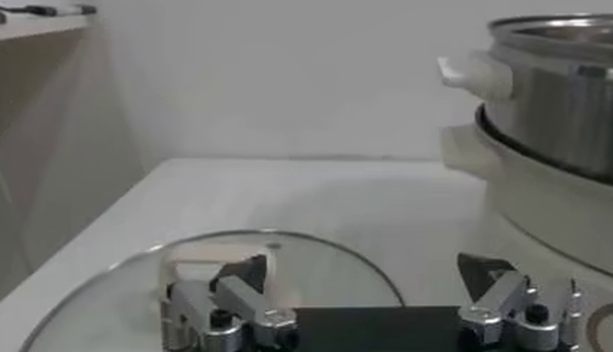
The camera is separated from the spot at pixel [381, 202] by 57 cm.
The spot at pixel [516, 164] has a depth from the camera of 30 cm.
The segment joining the spot at pixel [507, 35] and the spot at pixel [381, 202] has a length of 30 cm.
A straight line from the spot at pixel [270, 328] to the spot at pixel [167, 100] would be 60 cm long.
From where the picture was taken, the spot at pixel [45, 129] is about 75 cm away.
Measured from the camera, the spot at pixel [507, 35] is 29 cm away.
The camera is separated from the spot at pixel [270, 328] by 16 cm.
